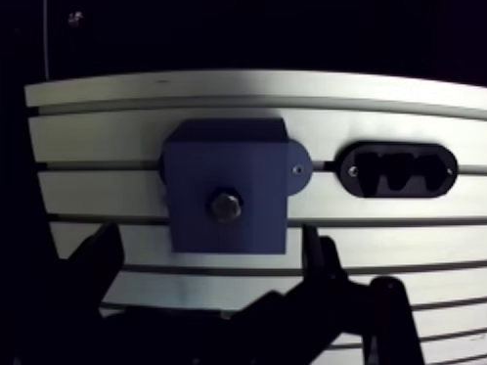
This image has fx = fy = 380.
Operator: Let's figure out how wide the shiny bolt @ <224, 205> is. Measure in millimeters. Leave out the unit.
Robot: 19
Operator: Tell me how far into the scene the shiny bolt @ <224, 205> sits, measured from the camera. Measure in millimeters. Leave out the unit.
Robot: 220
